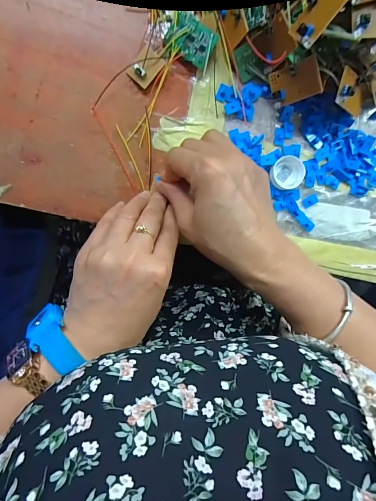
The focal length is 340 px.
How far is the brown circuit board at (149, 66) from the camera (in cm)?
31.1
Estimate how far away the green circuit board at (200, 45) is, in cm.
31.0
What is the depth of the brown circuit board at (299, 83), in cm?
30.9
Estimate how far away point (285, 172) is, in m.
0.329
